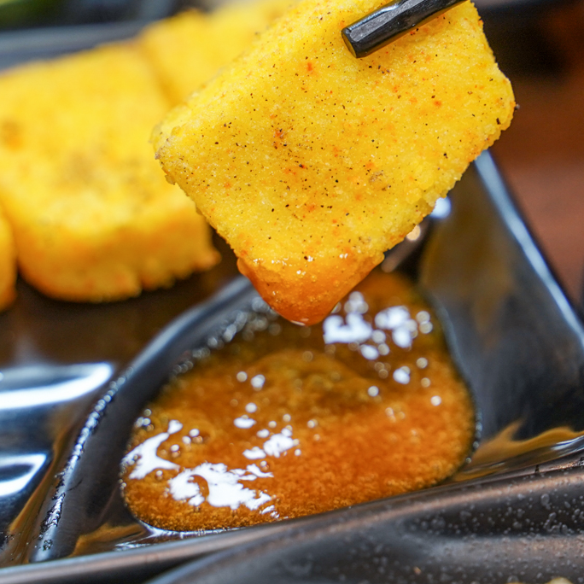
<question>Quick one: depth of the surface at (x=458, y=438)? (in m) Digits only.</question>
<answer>0.186</answer>
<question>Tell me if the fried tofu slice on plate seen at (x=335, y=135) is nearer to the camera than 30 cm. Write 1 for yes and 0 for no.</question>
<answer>1</answer>
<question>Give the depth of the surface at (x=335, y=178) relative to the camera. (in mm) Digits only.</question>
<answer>157</answer>
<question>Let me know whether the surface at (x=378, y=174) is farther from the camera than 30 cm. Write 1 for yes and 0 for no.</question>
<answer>0</answer>
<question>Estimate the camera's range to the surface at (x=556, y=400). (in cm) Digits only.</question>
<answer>17.9</answer>
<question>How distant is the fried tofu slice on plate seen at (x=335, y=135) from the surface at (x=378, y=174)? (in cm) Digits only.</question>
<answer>0.8</answer>
